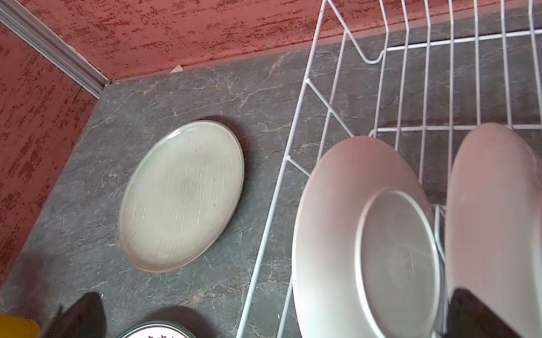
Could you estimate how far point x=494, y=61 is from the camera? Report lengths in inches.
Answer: 15.5 in
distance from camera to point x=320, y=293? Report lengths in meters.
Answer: 0.232 m
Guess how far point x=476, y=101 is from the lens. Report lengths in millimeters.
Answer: 381 mm
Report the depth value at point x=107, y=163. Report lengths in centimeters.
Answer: 64.5 cm
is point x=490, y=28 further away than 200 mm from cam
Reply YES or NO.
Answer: YES
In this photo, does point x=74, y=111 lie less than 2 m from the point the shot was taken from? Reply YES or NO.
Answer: YES
